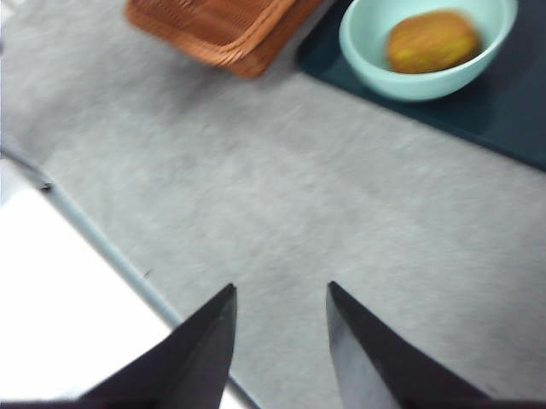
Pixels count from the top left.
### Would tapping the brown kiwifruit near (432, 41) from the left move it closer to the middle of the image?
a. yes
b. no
b. no

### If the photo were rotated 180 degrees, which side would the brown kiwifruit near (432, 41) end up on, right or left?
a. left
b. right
a. left

